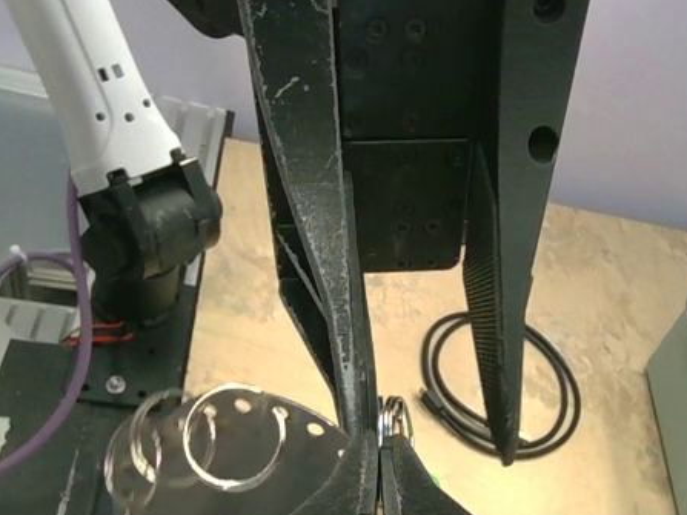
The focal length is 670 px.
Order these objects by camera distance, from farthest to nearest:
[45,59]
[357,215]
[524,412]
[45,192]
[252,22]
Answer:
[45,192]
[524,412]
[45,59]
[357,215]
[252,22]

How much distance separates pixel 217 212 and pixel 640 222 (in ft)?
1.970

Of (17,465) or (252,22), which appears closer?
(252,22)

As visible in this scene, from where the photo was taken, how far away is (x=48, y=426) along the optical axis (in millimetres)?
420

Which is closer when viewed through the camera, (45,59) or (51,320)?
(45,59)

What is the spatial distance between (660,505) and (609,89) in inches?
17.86

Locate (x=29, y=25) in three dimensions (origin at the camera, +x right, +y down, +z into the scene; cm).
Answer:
(-19.0, -14.1, 42.8)

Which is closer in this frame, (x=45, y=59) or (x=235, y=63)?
(x=45, y=59)

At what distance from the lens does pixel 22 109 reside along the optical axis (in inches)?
27.62

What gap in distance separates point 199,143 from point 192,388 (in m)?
0.306

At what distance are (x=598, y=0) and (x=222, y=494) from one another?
678mm

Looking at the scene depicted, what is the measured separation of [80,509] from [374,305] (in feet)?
1.013

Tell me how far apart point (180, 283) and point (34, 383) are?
0.468 ft

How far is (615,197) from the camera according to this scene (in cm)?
86.2

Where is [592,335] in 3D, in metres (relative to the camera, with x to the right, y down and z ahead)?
(0.264, 0.083, 0.686)

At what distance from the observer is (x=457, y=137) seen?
0.189 metres

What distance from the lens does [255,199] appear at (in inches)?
27.74

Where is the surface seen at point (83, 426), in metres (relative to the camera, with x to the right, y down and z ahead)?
(-0.186, 0.122, 0.485)

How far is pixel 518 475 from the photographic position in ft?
1.792

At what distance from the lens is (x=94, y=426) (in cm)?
48.6

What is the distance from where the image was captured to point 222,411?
0.560 ft

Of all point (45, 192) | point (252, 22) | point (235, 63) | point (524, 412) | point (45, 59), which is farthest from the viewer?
point (235, 63)

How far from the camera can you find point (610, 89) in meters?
0.752
